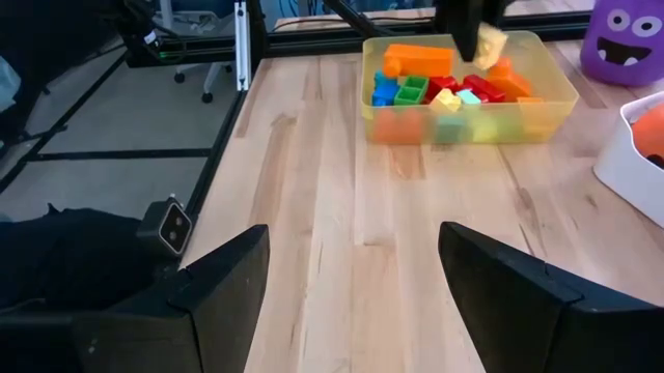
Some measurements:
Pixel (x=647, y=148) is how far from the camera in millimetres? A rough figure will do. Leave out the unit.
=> 337
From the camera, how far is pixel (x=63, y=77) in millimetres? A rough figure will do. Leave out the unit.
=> 2609
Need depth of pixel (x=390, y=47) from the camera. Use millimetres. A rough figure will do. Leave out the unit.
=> 499
